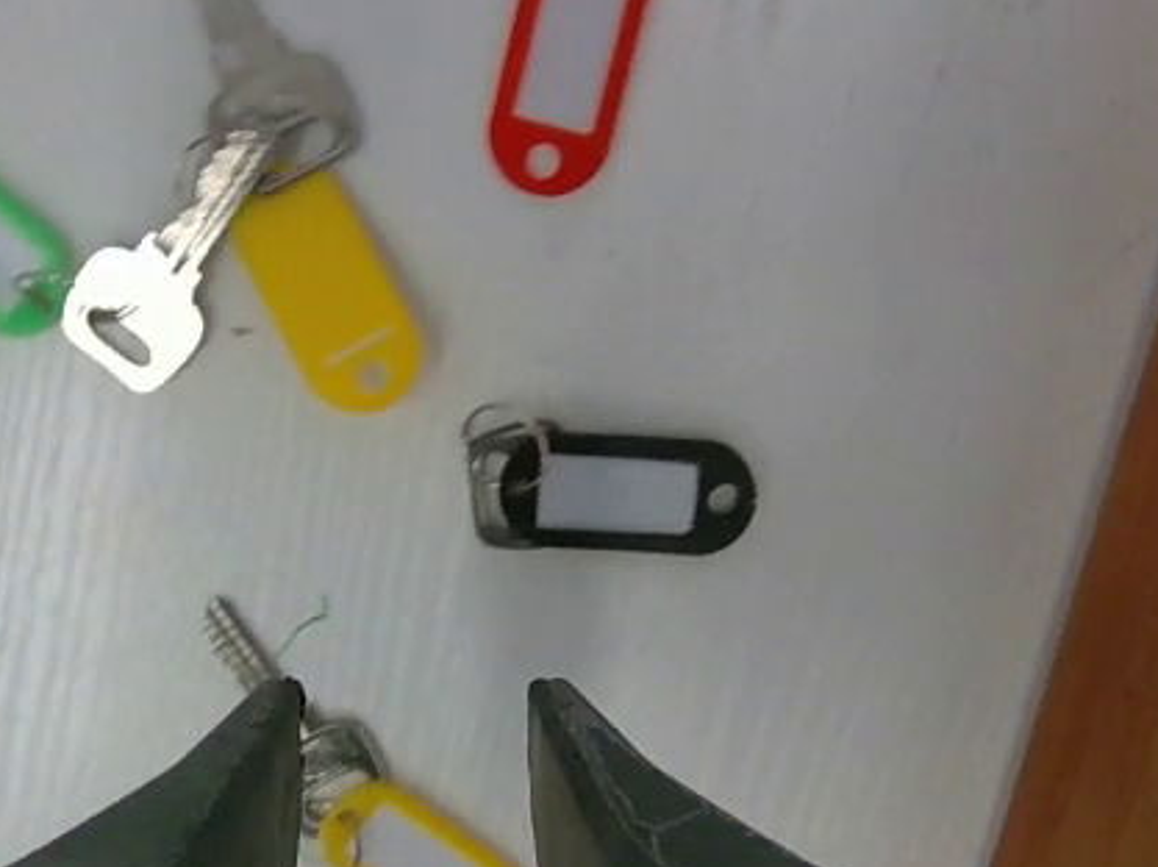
Operator: To carry the yellow key seen at x=323, y=279 over to the silver key seen at x=131, y=315, should the arm head toward the right side of the frame?
Robot: no
Operator: From the viewpoint of someone facing the lens, which side is the silver key seen at x=131, y=315 on when compared to the yellow key seen at x=323, y=279, right or left?
Robot: right
